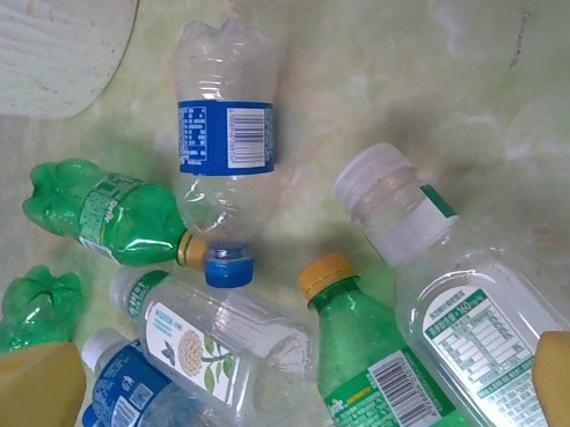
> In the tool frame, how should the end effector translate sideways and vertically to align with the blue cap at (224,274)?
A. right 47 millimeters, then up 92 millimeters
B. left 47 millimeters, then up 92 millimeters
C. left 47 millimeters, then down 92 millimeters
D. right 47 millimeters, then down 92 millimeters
C. left 47 millimeters, then down 92 millimeters
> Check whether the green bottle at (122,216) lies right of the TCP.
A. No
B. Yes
A. No
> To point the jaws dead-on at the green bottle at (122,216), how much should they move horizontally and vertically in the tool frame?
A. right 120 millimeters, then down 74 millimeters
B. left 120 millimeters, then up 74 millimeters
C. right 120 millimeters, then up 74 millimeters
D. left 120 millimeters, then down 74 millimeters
D. left 120 millimeters, then down 74 millimeters
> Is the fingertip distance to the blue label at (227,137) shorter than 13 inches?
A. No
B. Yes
B. Yes
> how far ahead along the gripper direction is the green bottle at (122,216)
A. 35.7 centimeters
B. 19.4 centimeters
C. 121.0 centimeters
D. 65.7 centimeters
B. 19.4 centimeters
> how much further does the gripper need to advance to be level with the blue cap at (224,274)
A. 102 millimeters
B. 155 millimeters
B. 155 millimeters
